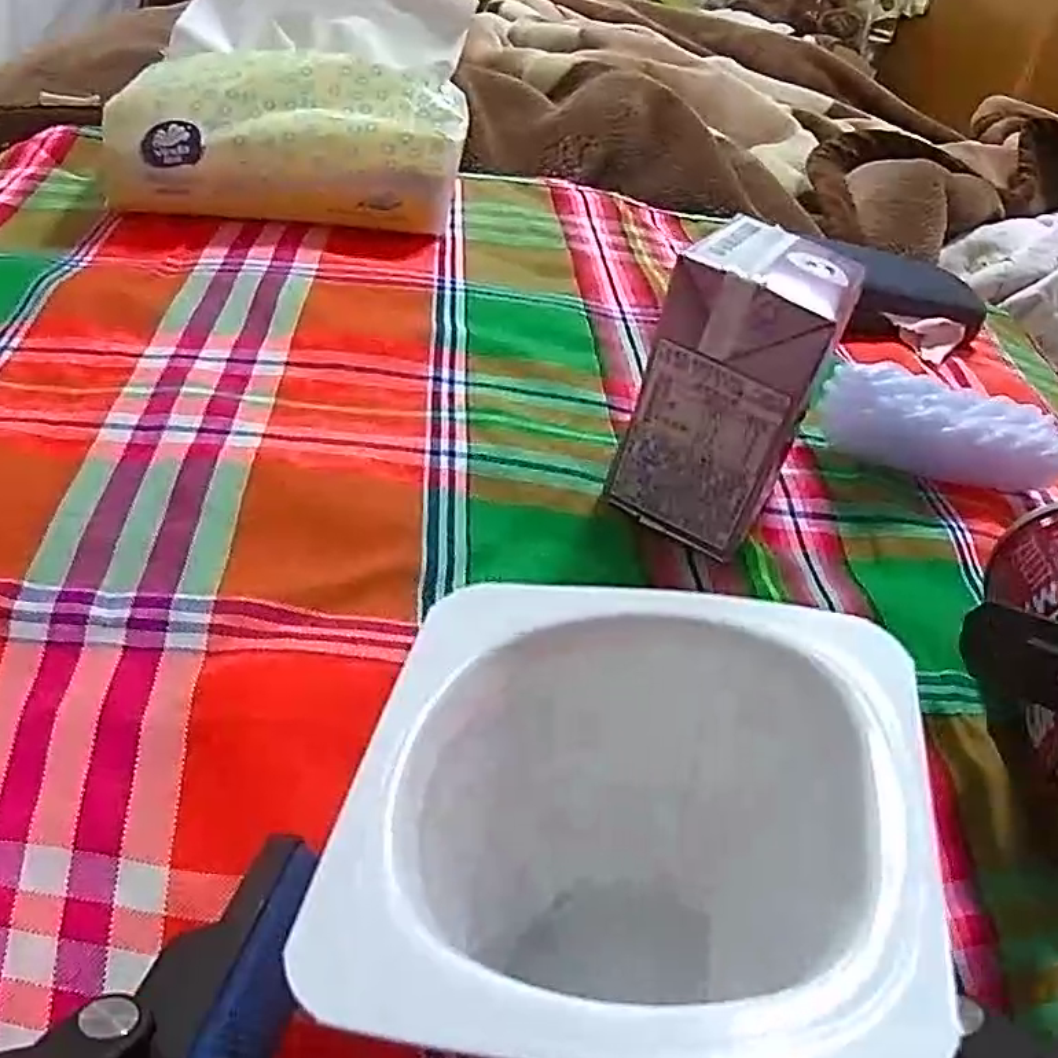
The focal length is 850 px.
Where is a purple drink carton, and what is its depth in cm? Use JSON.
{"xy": [733, 384], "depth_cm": 17.5}
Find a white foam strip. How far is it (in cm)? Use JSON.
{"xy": [944, 432], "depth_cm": 23.1}
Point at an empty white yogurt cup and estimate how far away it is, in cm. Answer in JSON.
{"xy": [639, 837], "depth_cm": 10.5}
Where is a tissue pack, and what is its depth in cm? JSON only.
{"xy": [293, 133], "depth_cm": 25.5}
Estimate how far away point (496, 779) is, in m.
0.099
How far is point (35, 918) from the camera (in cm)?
11.0
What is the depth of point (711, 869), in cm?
10.1
